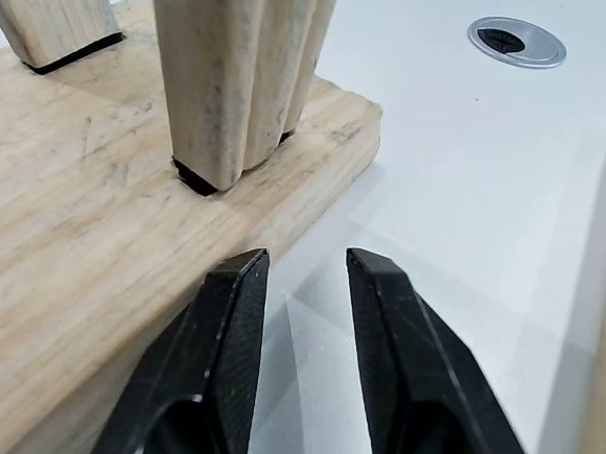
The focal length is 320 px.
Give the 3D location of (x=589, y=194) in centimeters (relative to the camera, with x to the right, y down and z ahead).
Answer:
(12.8, -1.4, 13.9)

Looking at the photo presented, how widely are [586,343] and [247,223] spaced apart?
119 millimetres

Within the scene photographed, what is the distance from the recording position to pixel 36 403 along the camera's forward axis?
2.53 inches

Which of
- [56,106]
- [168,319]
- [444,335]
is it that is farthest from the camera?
[56,106]

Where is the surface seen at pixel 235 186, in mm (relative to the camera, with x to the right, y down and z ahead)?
(-22, -13, 103)

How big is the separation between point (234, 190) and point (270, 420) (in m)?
0.069

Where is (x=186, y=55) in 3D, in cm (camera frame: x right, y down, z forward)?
(-2.4, -3.6, 6.8)

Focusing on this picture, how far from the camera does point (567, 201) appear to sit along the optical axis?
137 millimetres

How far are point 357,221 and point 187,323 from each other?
0.081 metres

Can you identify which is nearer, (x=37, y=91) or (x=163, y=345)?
(x=163, y=345)

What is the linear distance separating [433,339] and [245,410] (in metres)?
0.046

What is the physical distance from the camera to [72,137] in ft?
0.361

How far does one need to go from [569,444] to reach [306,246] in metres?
0.100

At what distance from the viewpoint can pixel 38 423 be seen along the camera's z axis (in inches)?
2.47

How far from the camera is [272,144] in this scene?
0.103 meters

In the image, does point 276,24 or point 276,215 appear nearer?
point 276,24

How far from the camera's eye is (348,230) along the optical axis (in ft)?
0.415

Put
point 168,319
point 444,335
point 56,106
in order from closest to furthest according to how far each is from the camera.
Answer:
point 444,335
point 168,319
point 56,106

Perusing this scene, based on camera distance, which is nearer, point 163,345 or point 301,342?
point 163,345

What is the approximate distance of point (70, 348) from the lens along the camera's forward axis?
71mm

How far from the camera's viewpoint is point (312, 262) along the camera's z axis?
0.118 m

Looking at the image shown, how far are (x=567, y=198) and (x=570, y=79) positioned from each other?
10.1 centimetres

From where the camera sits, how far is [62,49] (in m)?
0.125
